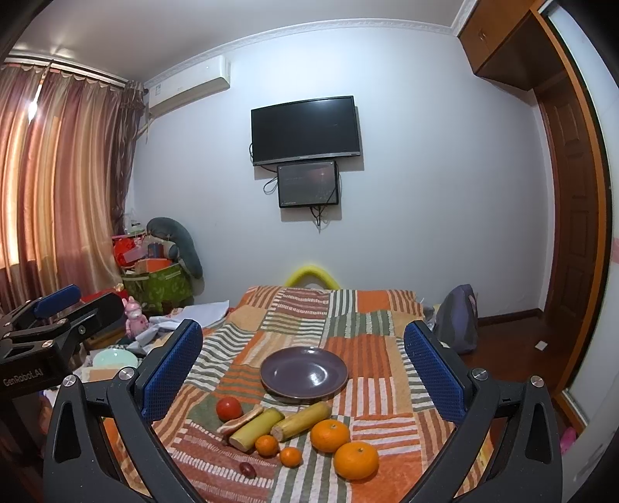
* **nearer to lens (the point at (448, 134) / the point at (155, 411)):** the point at (155, 411)
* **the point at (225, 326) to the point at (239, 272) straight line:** 1.14 meters
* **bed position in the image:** (371, 348)
